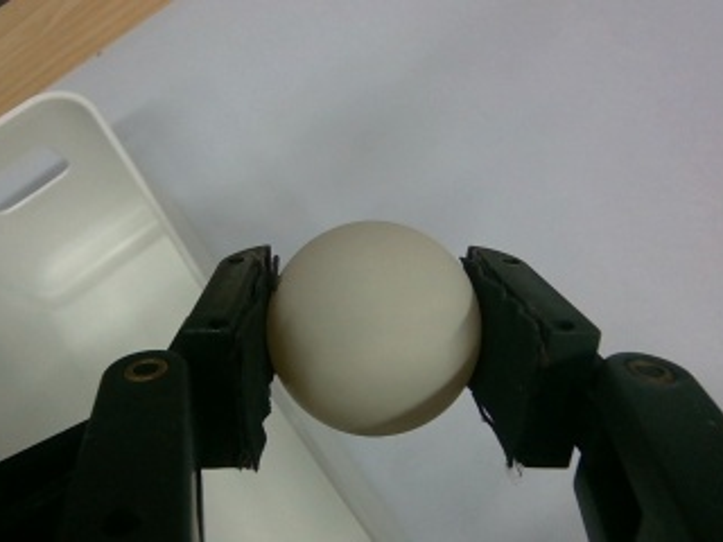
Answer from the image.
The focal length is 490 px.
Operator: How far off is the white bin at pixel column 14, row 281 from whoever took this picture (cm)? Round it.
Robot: 23 centimeters
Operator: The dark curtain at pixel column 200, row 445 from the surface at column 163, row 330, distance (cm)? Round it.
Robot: no dark curtain in view
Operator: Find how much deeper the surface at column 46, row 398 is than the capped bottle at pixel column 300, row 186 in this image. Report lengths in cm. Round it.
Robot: capped bottle not found
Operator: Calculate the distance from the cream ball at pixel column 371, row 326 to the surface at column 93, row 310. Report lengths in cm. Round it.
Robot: 22 centimeters
